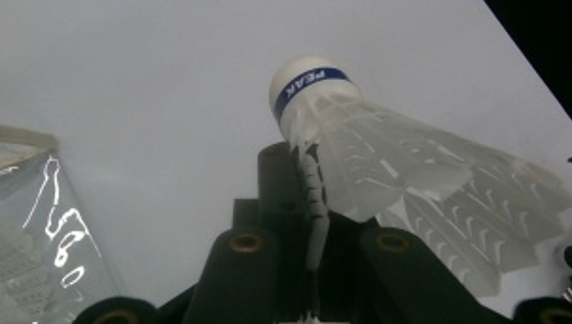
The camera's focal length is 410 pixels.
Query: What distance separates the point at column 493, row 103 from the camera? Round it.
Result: approximately 19 in
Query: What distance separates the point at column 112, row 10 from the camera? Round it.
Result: approximately 13 in
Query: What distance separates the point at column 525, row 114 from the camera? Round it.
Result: approximately 19 in
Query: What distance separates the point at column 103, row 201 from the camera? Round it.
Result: approximately 11 in
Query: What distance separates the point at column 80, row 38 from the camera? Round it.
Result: approximately 12 in
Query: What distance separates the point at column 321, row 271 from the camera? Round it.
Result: approximately 3 in
